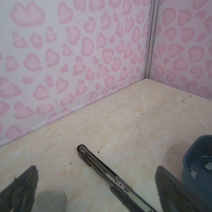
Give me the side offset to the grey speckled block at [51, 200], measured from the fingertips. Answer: Left: 92 millimeters.
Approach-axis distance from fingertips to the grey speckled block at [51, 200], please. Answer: 87 millimeters.
